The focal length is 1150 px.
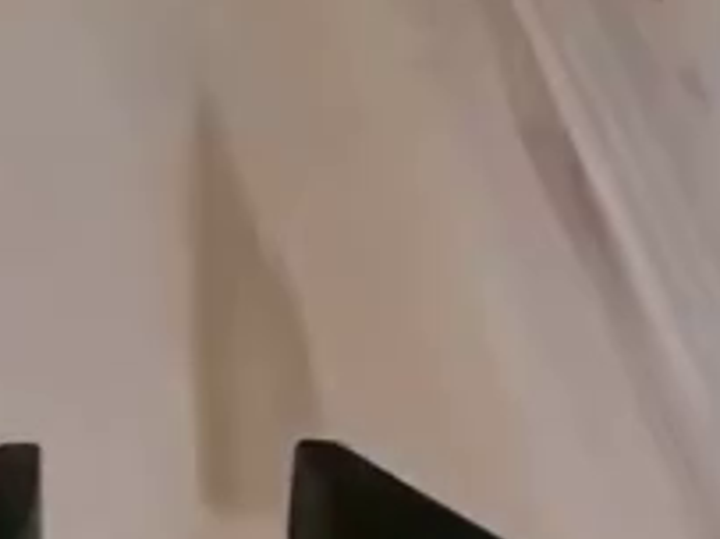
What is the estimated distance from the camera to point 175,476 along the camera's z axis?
23.5 cm

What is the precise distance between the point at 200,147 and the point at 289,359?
0.06m

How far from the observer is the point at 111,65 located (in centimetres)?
28.9

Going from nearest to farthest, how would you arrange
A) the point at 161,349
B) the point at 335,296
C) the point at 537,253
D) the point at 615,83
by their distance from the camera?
the point at 161,349
the point at 335,296
the point at 537,253
the point at 615,83

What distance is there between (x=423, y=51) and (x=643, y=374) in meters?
0.11

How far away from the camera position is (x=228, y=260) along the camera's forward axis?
270 mm

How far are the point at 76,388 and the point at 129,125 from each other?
75mm

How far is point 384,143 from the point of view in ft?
1.02

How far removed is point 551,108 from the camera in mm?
343

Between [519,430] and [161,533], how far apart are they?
0.09 meters

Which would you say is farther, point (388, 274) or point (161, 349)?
point (388, 274)

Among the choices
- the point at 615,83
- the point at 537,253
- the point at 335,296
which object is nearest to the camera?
the point at 335,296

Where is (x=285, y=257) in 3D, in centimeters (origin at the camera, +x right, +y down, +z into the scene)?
(-1.9, -0.3, 27.8)

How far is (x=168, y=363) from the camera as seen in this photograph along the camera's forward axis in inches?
9.80

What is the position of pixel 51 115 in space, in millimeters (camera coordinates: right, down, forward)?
(-75, -38, 273)

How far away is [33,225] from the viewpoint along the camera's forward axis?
25.4 cm

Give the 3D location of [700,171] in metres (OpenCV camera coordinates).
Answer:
(0.090, -0.027, 0.351)

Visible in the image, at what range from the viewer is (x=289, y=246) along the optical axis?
0.919 ft

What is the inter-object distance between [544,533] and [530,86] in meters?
0.14

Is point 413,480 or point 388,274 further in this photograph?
point 388,274

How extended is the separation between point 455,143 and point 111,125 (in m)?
0.09

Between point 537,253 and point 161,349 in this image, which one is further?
point 537,253

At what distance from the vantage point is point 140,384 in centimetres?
24.3
